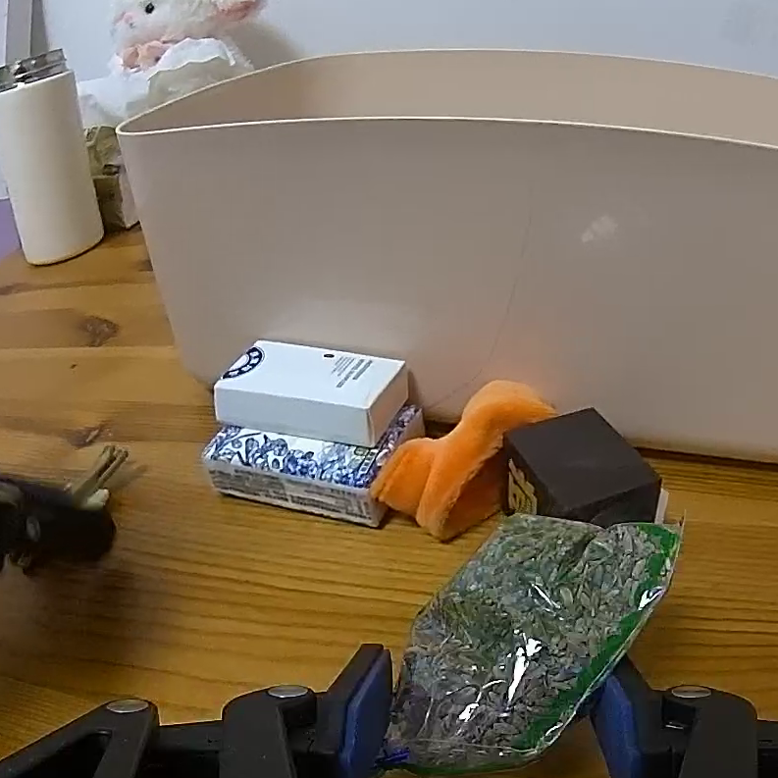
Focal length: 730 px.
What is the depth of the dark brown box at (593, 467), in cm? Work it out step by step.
Actual span ≈ 4.2 cm
Edges: (507, 472), (649, 465)
Apparent span = √((649 - 507)² + (472 - 465)²) = 142 px
Depth = focal length · actual span / apparent span = 730 · 4.2 / 142 = 21.6 cm
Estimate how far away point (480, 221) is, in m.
0.21
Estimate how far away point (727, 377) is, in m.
0.23
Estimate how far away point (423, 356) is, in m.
0.24
